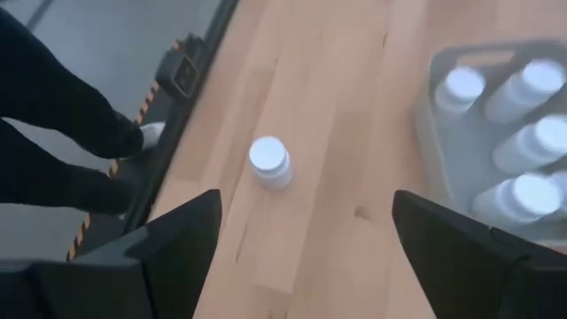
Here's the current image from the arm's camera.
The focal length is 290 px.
Q1. An instruction says 'move ___ from the white cap at (267, 154) to reach the bottle at (534, 83)' in the camera's view. Which word would make it wrong, right or left?
A1. left

Q2. Would the centre of the photo get closer to the bottle at (534, 83) if the bottle at (534, 83) were nudged slightly leftward?
A2. yes

